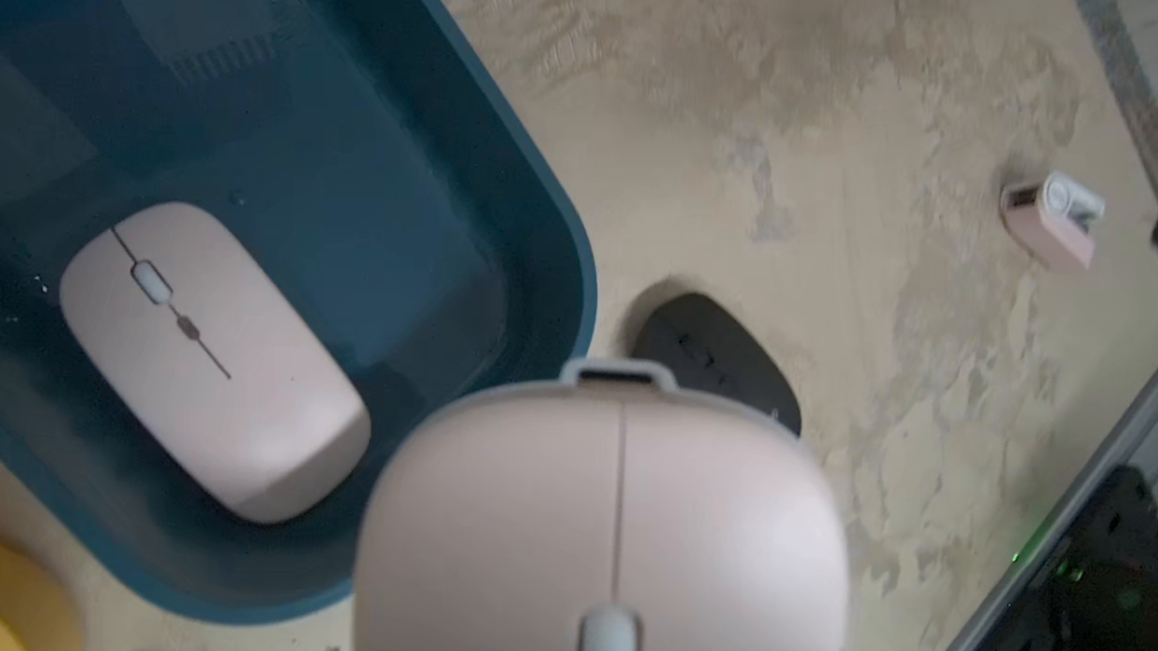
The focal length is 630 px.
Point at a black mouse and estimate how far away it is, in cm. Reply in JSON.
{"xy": [687, 337], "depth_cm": 27.7}
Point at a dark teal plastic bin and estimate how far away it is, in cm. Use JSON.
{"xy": [78, 4], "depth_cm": 21.4}
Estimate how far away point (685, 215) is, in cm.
30.1
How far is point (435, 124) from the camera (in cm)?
24.1
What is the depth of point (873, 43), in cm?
35.6
